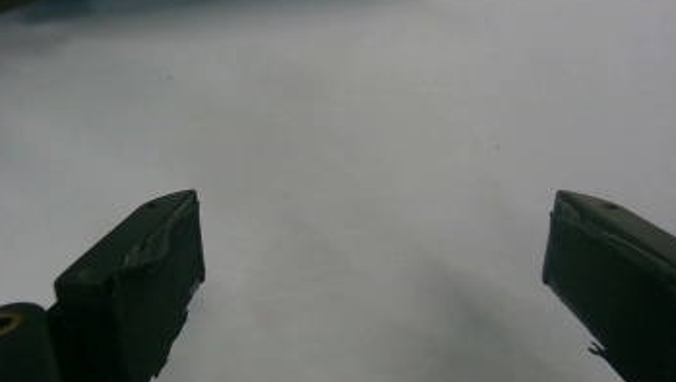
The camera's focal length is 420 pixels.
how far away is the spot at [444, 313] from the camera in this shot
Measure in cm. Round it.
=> 12 cm
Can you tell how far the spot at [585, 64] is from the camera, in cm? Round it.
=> 17 cm
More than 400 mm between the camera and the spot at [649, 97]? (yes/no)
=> No
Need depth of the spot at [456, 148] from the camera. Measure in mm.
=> 144 mm
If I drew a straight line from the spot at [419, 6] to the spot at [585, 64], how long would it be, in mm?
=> 71 mm
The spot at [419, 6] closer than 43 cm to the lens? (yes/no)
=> Yes
